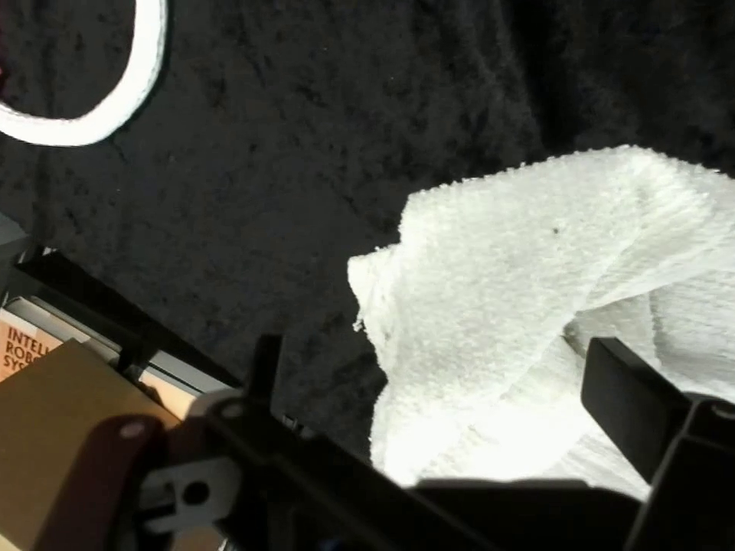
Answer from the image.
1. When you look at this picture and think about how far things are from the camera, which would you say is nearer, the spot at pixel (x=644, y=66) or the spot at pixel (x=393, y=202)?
spot at pixel (x=644, y=66)
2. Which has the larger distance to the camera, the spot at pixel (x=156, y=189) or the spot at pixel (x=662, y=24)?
spot at pixel (x=156, y=189)
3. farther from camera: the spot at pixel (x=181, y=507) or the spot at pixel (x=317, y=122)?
spot at pixel (x=317, y=122)
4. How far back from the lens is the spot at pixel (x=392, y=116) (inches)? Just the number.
9.7
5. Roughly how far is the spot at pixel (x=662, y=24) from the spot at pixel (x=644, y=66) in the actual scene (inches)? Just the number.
0.6
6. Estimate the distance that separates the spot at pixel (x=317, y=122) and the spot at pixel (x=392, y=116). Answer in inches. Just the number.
1.4
